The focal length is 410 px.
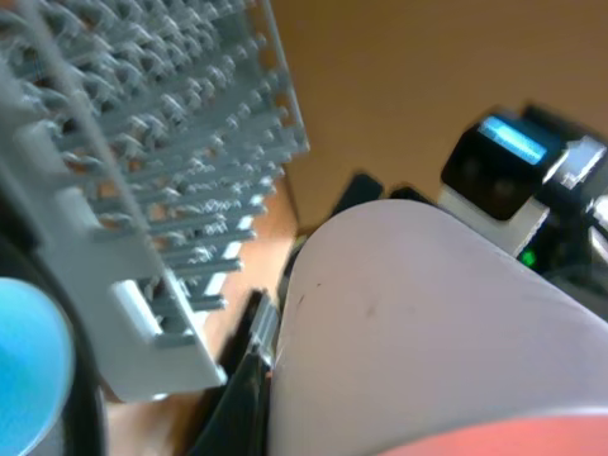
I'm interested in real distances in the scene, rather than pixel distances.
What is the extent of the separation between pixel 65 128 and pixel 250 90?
0.411 metres

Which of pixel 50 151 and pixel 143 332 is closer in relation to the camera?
pixel 50 151

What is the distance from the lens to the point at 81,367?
286 mm

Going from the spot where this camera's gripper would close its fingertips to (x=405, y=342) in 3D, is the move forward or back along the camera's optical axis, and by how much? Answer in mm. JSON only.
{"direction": "back", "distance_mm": 27}

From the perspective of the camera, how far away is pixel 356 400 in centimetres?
6.1

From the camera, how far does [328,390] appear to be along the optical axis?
0.066m

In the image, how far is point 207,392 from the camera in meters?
0.470

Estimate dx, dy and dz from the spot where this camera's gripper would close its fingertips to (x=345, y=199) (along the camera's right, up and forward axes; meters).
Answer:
(0.030, 0.050, 0.138)

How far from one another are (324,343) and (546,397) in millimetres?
36

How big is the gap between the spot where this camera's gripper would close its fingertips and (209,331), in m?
0.425

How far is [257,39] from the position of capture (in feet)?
1.986

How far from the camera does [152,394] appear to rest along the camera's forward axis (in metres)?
0.323

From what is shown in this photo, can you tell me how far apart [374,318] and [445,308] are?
0.013 meters

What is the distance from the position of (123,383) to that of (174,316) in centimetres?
8.4

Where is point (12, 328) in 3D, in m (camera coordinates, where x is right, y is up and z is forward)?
(-0.141, -0.049, 0.188)

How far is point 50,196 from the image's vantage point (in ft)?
0.788

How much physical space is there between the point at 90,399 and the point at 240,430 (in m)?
0.290

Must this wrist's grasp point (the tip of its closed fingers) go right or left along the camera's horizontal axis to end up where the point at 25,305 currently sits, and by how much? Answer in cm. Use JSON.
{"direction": "left", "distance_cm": 12.3}

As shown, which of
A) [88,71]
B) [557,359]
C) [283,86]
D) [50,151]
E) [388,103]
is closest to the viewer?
[557,359]

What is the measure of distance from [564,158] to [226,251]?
359 mm

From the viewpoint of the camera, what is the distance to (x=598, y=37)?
65.9 centimetres

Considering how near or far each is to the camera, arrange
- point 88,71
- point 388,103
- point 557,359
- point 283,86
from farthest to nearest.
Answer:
point 388,103 > point 283,86 > point 88,71 > point 557,359

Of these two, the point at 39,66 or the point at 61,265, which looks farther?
the point at 61,265

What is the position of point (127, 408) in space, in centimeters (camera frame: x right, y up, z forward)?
(-15.3, -15.7, 34.5)

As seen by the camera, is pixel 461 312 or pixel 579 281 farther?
pixel 579 281

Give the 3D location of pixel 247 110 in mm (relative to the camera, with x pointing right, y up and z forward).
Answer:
(-83, 171, 598)

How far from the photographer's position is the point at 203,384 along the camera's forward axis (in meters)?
0.310
